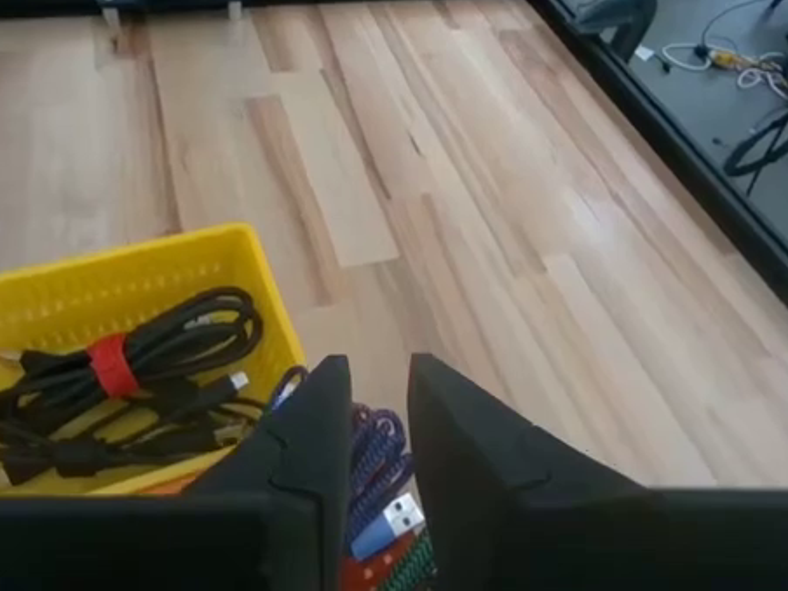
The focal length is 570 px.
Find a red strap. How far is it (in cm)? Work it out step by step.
Pixel: (108, 356)
Endpoints: (104, 339), (120, 396)
Size in pixels = √((120 − 104)² + (396 − 339)²) = 59 px
Real size ≈ 2.7 cm
Depth = focal length × real size ÷ size in pixels = 570 × 2.7 ÷ 59 = 26.1 cm
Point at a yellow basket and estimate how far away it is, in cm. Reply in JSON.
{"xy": [53, 305], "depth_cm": 26.8}
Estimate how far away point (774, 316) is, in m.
0.377
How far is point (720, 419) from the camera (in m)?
0.328
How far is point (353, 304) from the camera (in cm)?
34.6
